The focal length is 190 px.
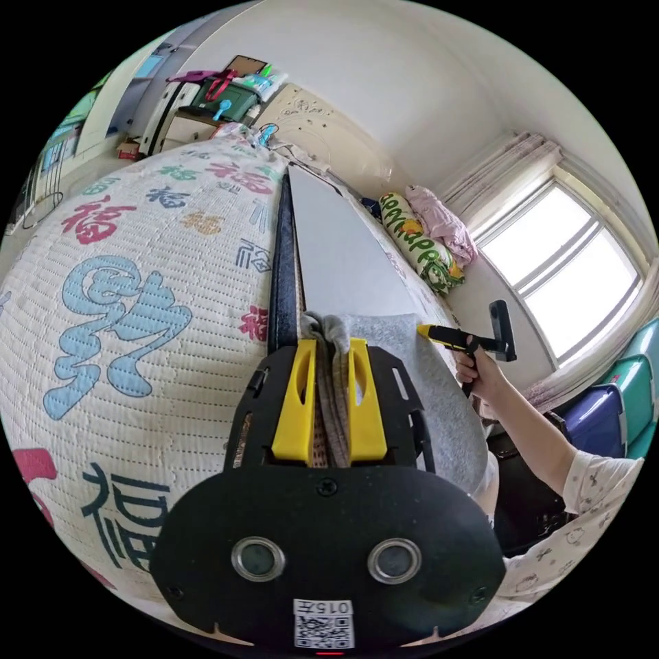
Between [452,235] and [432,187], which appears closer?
[452,235]

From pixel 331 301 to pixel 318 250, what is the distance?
0.157 metres

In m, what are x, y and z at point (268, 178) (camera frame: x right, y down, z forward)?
(-0.243, -0.605, 0.569)

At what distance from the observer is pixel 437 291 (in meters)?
1.654

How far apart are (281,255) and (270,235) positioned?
0.074 metres

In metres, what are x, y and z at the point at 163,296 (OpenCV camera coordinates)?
(-0.192, -0.046, 0.168)

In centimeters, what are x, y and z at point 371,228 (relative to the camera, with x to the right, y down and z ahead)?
(27.2, -73.7, 118.6)

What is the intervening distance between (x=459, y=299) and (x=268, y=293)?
6.402ft

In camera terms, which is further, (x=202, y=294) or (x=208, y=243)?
(x=208, y=243)

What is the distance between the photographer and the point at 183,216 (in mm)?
233

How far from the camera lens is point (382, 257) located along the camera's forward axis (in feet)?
2.510

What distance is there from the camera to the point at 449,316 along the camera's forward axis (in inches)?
58.25

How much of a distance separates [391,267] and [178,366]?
804 millimetres

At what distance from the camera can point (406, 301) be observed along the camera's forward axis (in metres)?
0.638

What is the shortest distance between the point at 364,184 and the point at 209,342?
2.459 metres

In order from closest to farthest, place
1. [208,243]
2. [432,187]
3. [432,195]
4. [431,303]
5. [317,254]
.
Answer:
[208,243]
[317,254]
[431,303]
[432,195]
[432,187]

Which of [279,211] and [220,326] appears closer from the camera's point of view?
[220,326]

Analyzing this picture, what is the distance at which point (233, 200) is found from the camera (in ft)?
1.129

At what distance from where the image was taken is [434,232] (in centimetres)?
131.2

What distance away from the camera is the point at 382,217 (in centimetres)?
176.8

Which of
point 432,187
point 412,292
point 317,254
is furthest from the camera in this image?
point 432,187

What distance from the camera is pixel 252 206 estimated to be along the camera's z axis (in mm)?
382

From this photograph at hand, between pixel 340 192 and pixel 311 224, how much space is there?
1.213m
